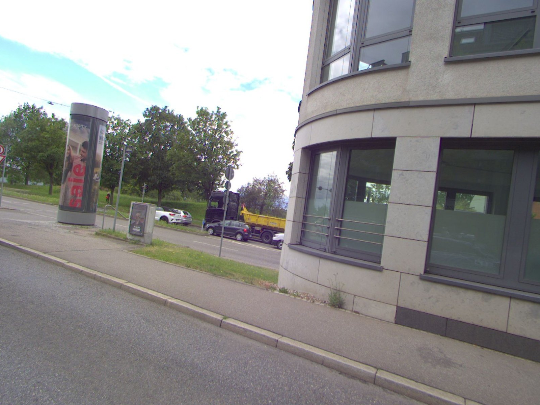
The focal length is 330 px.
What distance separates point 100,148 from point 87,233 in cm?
430

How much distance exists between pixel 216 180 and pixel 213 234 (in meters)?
8.90

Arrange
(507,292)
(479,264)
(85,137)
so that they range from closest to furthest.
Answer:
(507,292), (479,264), (85,137)

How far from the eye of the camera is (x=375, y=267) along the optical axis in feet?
17.4

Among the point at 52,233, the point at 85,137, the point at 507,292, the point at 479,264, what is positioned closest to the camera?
the point at 507,292

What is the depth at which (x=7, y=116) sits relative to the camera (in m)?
50.6

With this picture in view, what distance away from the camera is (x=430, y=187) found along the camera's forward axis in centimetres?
500

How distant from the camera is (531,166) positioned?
465 cm

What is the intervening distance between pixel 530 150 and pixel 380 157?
11.0 ft

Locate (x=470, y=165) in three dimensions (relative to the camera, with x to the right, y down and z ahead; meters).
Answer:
(4.41, -0.77, 7.53)

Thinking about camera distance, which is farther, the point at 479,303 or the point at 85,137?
the point at 85,137

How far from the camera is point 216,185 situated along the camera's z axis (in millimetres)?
36915

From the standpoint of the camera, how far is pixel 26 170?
171 feet

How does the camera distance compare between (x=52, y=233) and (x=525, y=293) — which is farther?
(x=52, y=233)

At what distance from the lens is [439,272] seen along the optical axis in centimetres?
504

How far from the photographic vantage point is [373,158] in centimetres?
808

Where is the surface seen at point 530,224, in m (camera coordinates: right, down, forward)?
(3.49, 0.29, 4.59)

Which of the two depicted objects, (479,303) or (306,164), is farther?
(306,164)

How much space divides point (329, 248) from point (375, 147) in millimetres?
1886

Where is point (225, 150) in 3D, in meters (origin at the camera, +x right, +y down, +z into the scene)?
(-4.15, -4.70, 31.30)

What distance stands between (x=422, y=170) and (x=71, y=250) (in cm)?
741

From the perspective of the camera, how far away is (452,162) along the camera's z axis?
7414 millimetres

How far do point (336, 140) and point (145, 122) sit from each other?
126ft
